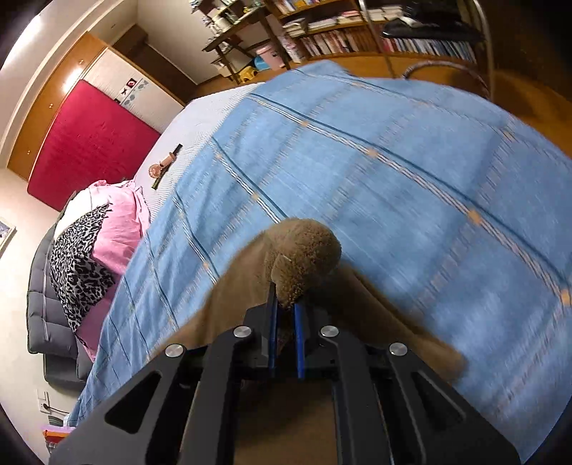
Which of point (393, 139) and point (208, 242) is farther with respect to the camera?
point (208, 242)

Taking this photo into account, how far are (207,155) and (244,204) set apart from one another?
0.556ft

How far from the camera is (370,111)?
0.244 m

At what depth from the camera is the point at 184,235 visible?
36.3cm

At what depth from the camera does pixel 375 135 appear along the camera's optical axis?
0.224 meters

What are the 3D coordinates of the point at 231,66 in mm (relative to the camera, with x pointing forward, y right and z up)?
(2288, -714, 2291)

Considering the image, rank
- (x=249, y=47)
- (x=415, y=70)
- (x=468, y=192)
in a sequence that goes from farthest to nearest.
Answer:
1. (x=249, y=47)
2. (x=415, y=70)
3. (x=468, y=192)

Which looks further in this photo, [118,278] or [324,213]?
[118,278]

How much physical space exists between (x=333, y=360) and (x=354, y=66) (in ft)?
6.234

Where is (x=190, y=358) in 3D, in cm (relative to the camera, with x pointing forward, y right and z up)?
(6.6, -3.4, -4.5)

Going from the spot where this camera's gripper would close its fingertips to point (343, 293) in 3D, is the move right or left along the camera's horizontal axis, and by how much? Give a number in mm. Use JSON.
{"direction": "right", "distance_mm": 47}

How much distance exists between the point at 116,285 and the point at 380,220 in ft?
3.393

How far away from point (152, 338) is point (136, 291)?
124 mm

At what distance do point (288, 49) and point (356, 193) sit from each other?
2.287 metres

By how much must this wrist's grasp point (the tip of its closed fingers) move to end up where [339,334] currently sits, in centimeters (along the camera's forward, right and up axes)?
(-5.5, 1.9, -0.1)

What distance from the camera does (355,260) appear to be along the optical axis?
0.641 feet

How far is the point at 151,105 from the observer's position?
2.475 metres

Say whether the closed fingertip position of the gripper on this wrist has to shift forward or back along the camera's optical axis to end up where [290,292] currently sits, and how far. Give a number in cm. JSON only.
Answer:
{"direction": "back", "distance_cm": 2.6}

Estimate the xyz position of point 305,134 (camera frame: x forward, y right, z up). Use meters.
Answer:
(0.289, 0.031, 0.142)

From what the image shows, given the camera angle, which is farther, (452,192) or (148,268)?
(148,268)

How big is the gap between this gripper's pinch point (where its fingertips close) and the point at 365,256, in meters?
0.098

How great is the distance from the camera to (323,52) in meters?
1.529

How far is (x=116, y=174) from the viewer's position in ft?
7.775

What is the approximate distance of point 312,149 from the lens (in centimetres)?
27.2

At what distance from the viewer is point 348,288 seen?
0.554 feet

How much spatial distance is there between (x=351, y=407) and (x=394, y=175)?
20.8 centimetres

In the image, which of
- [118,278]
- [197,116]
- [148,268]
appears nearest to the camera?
[148,268]
